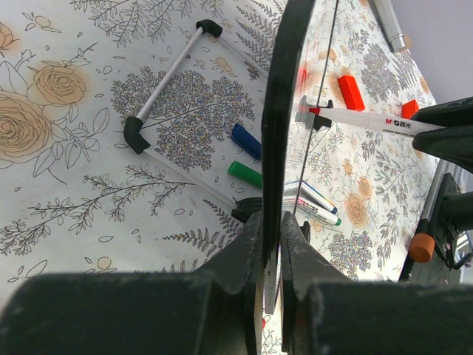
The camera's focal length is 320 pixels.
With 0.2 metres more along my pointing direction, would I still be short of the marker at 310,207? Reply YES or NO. NO
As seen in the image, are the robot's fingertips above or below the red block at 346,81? Below
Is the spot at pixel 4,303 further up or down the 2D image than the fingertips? Down
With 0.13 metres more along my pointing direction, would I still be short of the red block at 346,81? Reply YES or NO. YES
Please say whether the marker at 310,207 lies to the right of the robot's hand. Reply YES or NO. YES
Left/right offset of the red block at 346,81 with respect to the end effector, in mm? Right: 99 millimetres
